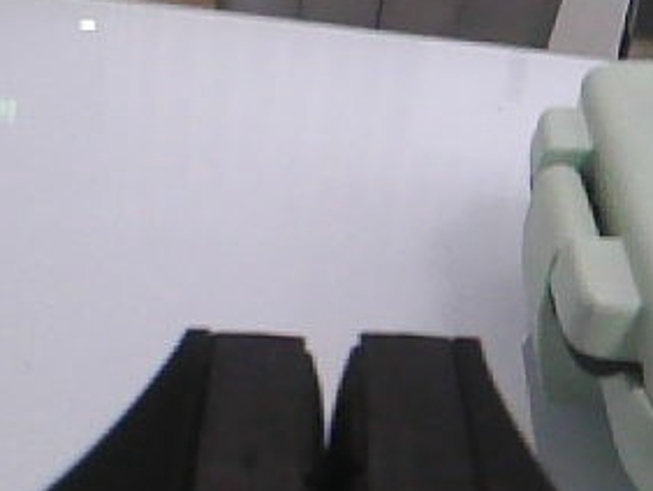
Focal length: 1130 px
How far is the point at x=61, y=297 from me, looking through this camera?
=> 51.1 cm
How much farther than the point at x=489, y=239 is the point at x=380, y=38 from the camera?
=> 31.3 cm
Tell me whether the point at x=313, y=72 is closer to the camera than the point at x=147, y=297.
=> no
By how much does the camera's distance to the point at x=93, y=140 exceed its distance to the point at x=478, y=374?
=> 56.2 cm
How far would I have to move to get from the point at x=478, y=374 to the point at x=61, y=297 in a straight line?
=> 42.4 cm
